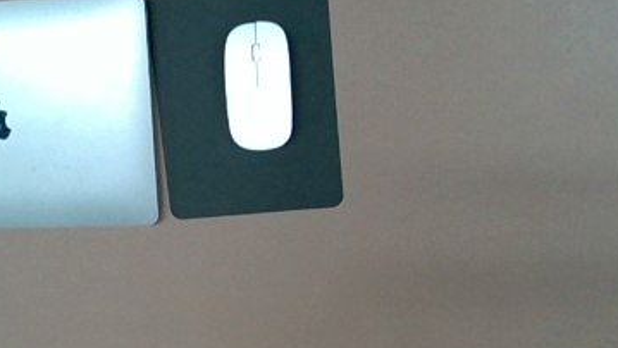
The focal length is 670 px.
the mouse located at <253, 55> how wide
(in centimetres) 5.7 centimetres
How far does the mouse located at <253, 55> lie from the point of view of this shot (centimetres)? 59.0 centimetres
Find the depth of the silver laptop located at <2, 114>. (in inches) 24.4 inches
